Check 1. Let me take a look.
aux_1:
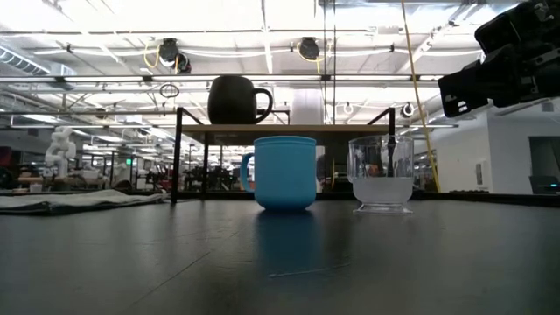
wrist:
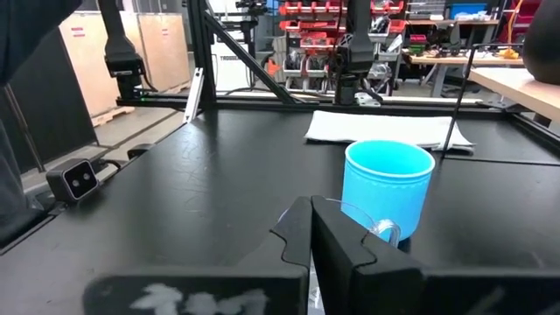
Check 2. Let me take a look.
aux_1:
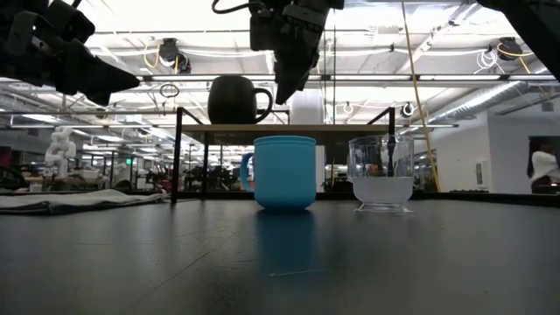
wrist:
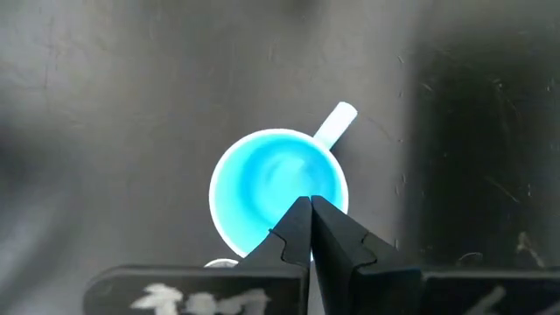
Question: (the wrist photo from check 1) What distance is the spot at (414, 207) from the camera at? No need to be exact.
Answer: Roughly 28 cm.

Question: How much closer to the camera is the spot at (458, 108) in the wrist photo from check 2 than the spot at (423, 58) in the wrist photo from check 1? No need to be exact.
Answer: 187 cm.

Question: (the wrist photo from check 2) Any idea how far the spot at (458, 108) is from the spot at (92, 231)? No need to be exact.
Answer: Roughly 38 cm.

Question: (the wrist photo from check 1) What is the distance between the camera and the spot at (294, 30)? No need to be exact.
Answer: Roughly 225 cm.

